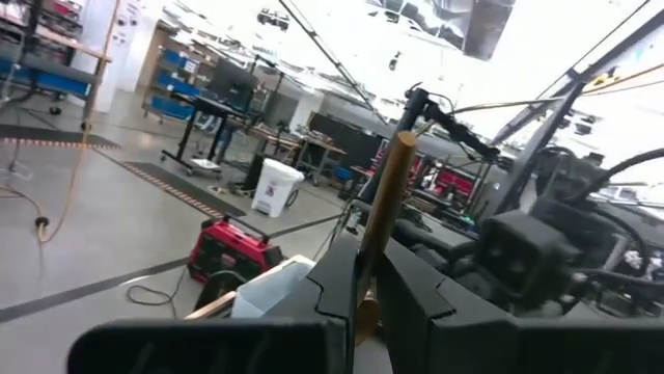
> quick q: the point at x=183, y=245 farther from cam than the point at x=266, y=279?
[A] Yes [B] No
A
> Can you tell how far the point at x=117, y=239 is from the camera?
[A] 3.59m [B] 2.12m
B
> 0.021m — is the point at x=127, y=354 closer than that to the camera?
[A] Yes [B] No
B
> What's the distance from my viewpoint to the point at x=303, y=306?
[A] 0.06m [B] 0.01m [C] 0.03m [D] 0.02m
A
> Distance of the point at x=85, y=255 from the lens?
[A] 1.84m [B] 1.10m
A
> Estimate how far from the lens the point at x=293, y=72 is.
[A] 5.30m [B] 8.53m
A
> What's the distance between the point at x=293, y=72 and the point at x=127, y=354?
[A] 2.78m [B] 5.63m [C] 11.39m
B
